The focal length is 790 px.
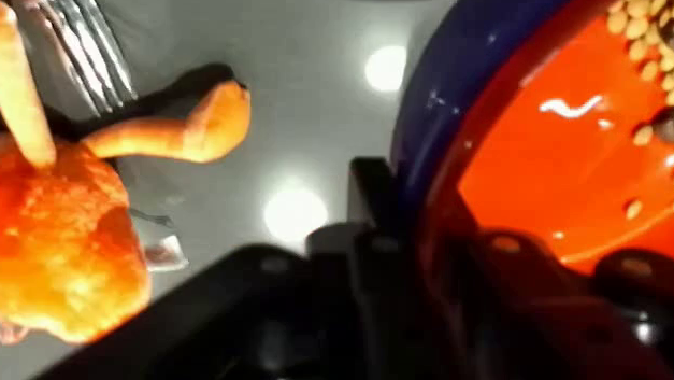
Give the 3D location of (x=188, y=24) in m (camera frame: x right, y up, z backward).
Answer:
(-0.059, 0.066, -0.305)

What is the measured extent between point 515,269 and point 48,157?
0.228 m

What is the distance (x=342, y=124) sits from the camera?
349 millimetres

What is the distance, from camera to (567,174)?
0.208 metres

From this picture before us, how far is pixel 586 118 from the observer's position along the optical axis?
7.87 inches

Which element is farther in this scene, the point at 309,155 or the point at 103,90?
the point at 309,155

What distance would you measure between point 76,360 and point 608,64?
0.143m

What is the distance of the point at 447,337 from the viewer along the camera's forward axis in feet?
0.328

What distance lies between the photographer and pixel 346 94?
0.337 meters

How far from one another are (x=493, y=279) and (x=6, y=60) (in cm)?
21.5

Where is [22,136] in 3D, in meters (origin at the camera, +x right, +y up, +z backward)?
(-0.121, 0.020, -0.292)

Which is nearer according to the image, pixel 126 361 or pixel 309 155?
pixel 126 361

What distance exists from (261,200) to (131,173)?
0.063m

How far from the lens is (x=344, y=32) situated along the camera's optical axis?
1.035ft

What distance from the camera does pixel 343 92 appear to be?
0.336 metres

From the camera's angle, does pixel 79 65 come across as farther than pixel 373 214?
Yes

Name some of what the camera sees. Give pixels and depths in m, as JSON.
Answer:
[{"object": "bowl", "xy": [550, 148], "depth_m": 0.201}, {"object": "orange plush toy", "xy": [36, 228], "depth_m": 0.292}]

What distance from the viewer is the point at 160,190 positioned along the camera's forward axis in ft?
1.199
